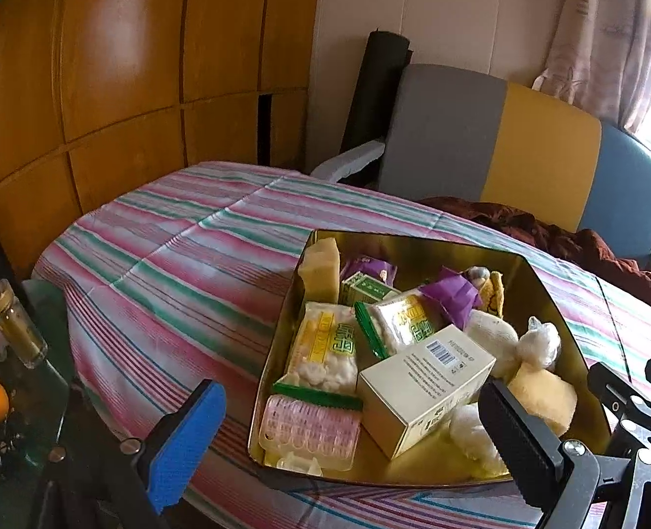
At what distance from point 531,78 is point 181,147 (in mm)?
1326

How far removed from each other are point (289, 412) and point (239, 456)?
59 mm

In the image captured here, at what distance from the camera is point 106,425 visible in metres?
0.184

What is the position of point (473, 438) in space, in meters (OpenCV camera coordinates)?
(0.102, 0.121, 0.167)

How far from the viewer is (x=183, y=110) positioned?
2.515 ft

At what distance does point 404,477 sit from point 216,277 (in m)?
0.300

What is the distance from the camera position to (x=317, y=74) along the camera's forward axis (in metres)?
1.278

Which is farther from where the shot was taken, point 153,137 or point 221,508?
point 153,137

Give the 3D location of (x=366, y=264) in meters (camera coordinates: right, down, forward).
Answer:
(0.045, 0.000, 0.335)

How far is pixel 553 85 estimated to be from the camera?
0.784 m

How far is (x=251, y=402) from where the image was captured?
0.225 m

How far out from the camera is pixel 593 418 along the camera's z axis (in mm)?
153

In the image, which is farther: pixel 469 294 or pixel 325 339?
pixel 469 294

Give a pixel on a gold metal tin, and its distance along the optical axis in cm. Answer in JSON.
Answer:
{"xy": [525, 292], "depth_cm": 31.4}

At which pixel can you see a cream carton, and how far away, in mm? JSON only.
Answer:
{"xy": [425, 391], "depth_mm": 174}

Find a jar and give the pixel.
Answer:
(12,326)

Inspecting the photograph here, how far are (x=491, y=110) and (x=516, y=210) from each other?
43.1cm

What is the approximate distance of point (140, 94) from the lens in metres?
0.604

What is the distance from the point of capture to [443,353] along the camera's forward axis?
7.97 inches

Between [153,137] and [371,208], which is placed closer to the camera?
[371,208]
